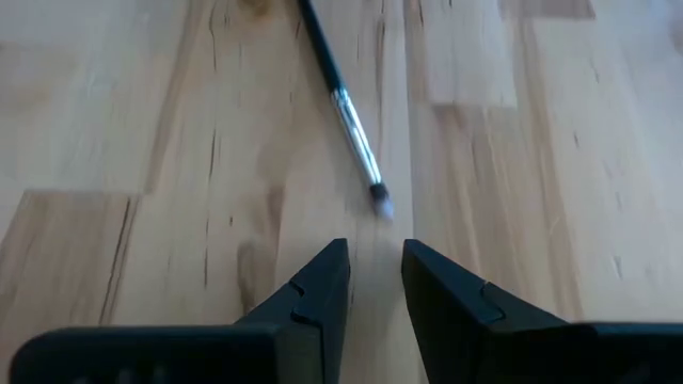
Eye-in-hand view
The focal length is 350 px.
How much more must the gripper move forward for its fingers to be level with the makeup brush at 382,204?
0.9 cm
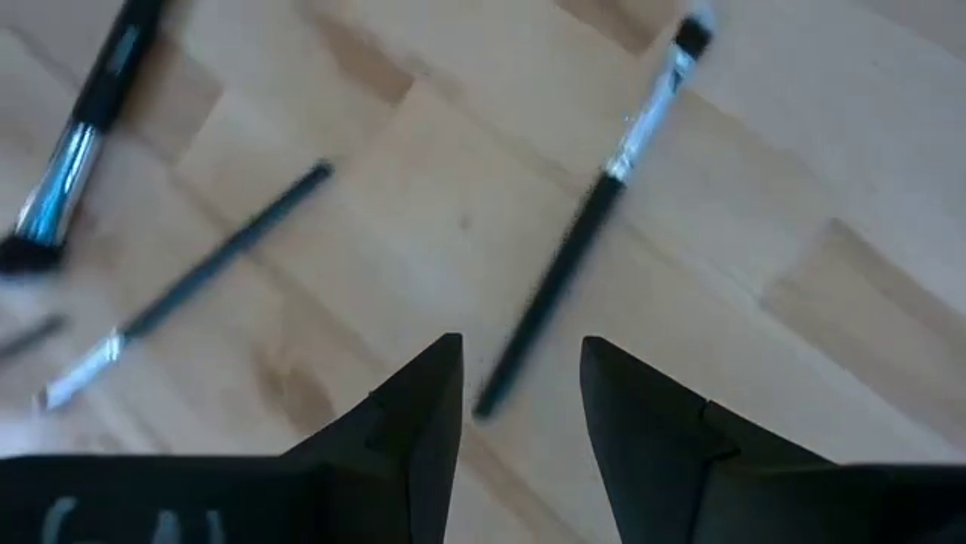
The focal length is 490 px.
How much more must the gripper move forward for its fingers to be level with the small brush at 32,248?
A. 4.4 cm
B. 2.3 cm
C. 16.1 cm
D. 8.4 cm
D. 8.4 cm
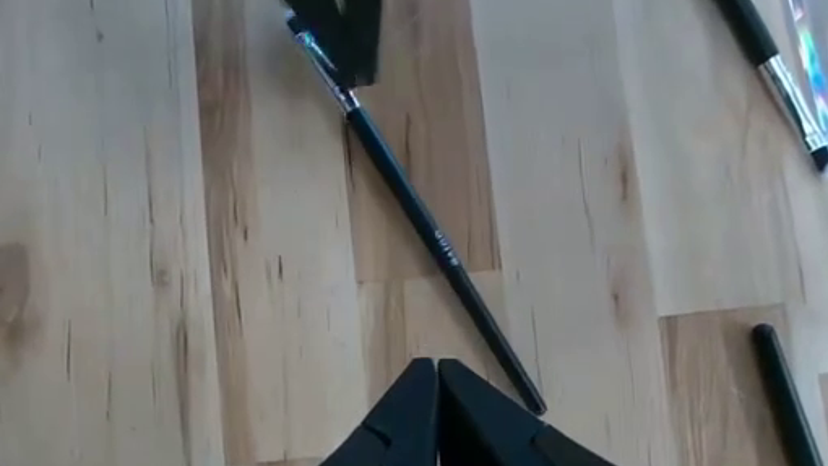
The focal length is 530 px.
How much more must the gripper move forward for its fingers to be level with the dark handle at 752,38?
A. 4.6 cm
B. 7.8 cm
B. 7.8 cm
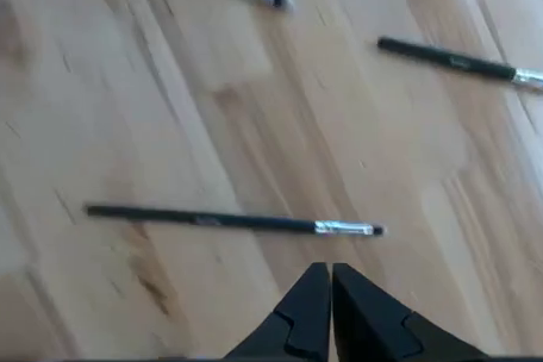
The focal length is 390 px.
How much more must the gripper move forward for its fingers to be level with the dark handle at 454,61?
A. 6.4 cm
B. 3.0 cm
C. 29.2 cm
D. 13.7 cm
D. 13.7 cm
